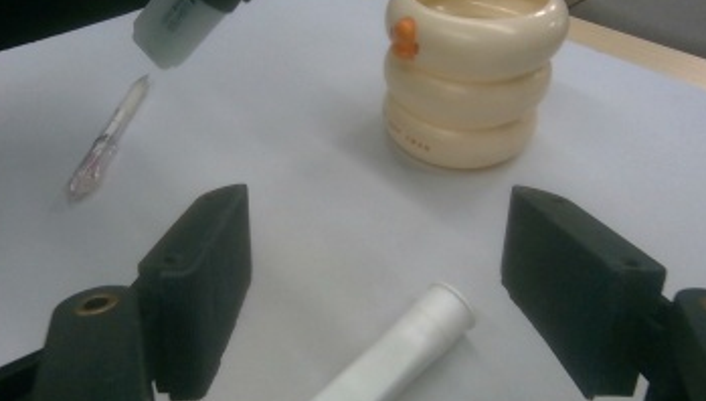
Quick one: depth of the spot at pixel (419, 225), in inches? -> 10.2 inches or so.
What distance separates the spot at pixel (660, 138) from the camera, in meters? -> Around 0.309 meters.
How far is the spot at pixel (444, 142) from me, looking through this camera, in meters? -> 0.267 meters.
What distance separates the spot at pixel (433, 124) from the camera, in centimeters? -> 26.5 centimeters from the camera.
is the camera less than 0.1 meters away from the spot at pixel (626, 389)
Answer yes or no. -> yes
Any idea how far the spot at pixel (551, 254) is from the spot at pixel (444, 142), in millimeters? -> Just about 187 millimeters.
